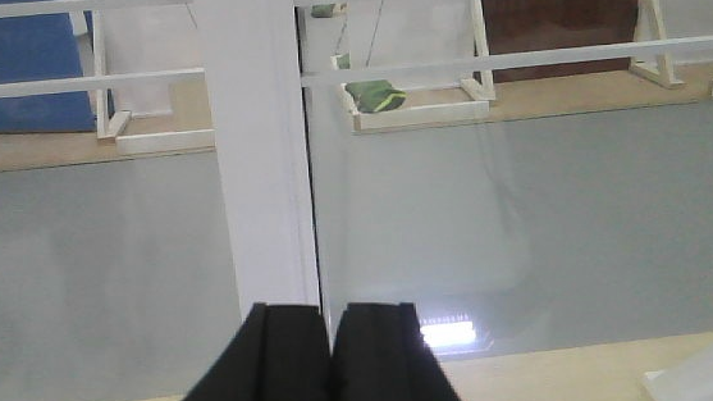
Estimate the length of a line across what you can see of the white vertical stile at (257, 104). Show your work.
Physical size ≈ 7.7 cm
Edge pixels: (211, 111), (300, 98)
Size in the image = sqrt((300 - 211)^2 + (111 - 98)^2) = 90 px
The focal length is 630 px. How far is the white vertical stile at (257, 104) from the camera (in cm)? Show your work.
Distance from the camera = focal length * physical size / size in the image = 630 * 7.7 / 90 = 53.9 cm
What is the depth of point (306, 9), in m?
0.522
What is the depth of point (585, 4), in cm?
54.2
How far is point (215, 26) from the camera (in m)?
0.508
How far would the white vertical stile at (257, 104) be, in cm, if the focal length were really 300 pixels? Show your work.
Distance from the camera = focal length * physical size / size in the image = 300 * 7.7 / 90 = 25.7 cm
